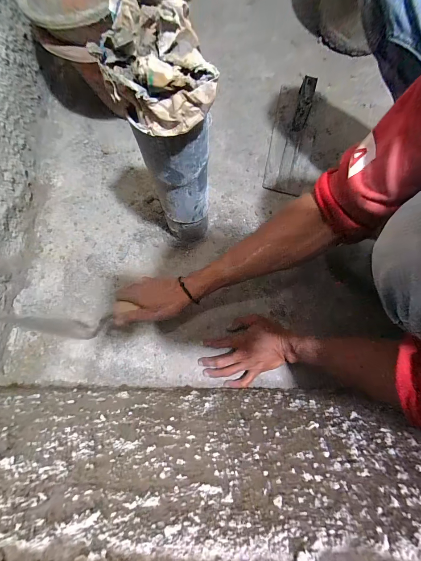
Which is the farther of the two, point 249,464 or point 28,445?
point 28,445

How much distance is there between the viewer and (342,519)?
14.6cm

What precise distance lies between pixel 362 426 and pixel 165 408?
0.793ft

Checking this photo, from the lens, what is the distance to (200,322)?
0.562 meters

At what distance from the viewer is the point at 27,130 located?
1.921 ft

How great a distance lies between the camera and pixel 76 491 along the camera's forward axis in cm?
16.6

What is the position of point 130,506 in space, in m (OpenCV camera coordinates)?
(-0.045, 0.129, 0.152)

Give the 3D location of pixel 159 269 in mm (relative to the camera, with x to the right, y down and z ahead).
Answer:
(-111, -24, 581)

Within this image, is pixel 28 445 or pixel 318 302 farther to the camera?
pixel 318 302

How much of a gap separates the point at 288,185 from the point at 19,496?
2.123ft

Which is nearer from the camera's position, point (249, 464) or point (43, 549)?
point (43, 549)

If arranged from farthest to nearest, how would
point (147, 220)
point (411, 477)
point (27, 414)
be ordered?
1. point (147, 220)
2. point (27, 414)
3. point (411, 477)

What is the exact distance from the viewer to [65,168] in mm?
636

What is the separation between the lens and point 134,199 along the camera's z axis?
62.3 cm

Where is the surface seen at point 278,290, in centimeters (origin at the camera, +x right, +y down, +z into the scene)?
(14.4, 2.0, 56.5)

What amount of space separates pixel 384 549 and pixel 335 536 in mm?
21

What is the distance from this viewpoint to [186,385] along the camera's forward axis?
0.533 metres

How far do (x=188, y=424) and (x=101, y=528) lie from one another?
171mm

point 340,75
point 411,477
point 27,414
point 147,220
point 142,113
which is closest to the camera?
point 411,477

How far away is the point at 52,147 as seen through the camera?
64.0 cm

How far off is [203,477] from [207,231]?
18.84 inches

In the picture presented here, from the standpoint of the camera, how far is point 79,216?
61.2cm

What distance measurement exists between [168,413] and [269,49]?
2.856 ft
